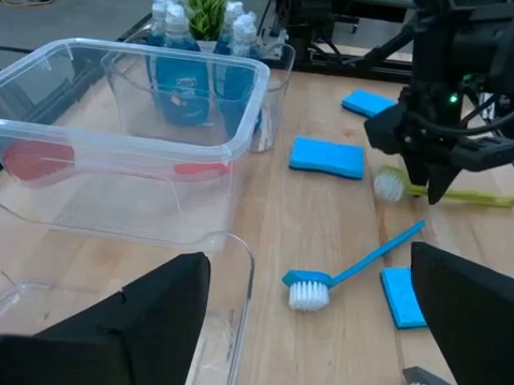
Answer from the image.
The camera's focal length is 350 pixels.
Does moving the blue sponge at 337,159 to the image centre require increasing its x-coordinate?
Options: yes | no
no
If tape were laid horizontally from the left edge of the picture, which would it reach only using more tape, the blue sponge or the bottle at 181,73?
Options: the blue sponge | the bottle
the blue sponge
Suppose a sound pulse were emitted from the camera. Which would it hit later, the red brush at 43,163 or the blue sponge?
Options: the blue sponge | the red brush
the blue sponge
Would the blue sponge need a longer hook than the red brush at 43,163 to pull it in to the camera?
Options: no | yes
yes
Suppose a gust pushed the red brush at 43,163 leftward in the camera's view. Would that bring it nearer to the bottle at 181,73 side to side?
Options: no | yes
no
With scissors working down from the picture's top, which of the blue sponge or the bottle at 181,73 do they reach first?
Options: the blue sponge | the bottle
the bottle
